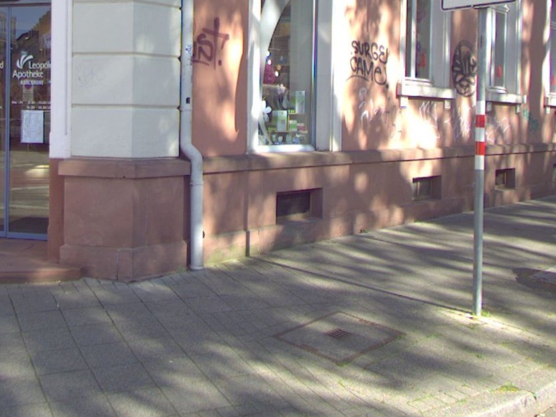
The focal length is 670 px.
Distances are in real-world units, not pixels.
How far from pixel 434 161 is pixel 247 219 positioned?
367cm

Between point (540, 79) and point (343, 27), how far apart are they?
5.92 metres

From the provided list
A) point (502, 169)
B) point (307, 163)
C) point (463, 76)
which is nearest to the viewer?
point (307, 163)

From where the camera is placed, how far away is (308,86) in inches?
295

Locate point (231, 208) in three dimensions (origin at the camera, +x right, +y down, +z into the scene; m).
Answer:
(-0.43, 0.00, 6.07)

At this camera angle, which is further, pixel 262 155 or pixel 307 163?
pixel 307 163

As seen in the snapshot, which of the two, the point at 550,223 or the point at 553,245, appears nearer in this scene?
the point at 553,245

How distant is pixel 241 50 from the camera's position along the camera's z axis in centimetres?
607

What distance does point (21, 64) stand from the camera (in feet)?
19.1

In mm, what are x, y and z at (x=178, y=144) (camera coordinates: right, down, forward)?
(-823, -503, 5463)

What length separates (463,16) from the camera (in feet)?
31.3

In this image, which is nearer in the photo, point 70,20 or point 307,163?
point 70,20

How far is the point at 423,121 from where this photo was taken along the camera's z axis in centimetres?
886

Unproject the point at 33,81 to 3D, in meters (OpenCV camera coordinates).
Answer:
(-2.29, -1.13, 5.92)

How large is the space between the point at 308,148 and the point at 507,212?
12.4 ft

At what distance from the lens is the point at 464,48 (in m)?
9.56

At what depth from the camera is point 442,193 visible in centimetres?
938

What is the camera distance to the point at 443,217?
905cm

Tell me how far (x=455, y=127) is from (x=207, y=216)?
491cm

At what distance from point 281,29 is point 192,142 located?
304cm

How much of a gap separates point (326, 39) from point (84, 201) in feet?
11.3

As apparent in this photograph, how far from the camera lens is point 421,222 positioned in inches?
332

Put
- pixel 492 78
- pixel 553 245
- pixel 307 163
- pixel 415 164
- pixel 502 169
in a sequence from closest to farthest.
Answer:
pixel 307 163 < pixel 553 245 < pixel 415 164 < pixel 492 78 < pixel 502 169
